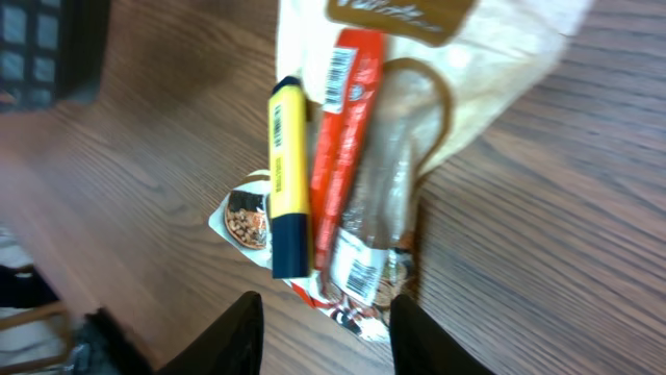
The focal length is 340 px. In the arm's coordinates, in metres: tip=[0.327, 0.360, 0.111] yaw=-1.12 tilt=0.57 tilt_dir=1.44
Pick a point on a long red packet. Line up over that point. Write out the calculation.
Long red packet: pixel (355, 71)
Where the gripper would land: (425, 224)
Gap right in the image ≈ -0.027 m
Gap up in the image ≈ 0.081 m
Image right, in the arm's axes = (cos(yaw), sin(yaw)) = (cos(-1.12), sin(-1.12)) = (0.436, -0.900)
Image up, in the arm's axes = (-sin(yaw), cos(yaw)) = (0.900, 0.436)
Move = gap right × image right + gap up × image up = -0.027 × (0.436, -0.900) + 0.081 × (0.900, 0.436) = (0.061, 0.060) m
New position = tip + move = (0.327, 0.360) + (0.061, 0.060) = (0.388, 0.420) m
Length of the move = √(0.061² + 0.060²) = 0.086 m
Lined up to begin with (within 0.02 m)? 0.086 ≥ 0.02, so no
